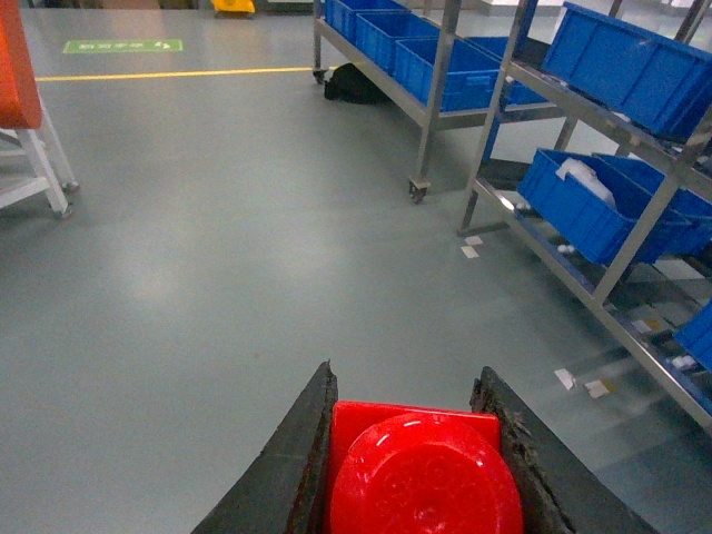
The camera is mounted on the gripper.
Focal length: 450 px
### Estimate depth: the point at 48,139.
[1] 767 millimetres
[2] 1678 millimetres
[2]

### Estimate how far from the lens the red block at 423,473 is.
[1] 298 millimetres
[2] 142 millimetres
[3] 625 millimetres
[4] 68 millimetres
[4]

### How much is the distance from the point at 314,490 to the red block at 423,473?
18 millimetres

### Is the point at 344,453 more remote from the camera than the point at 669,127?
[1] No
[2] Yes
[1]

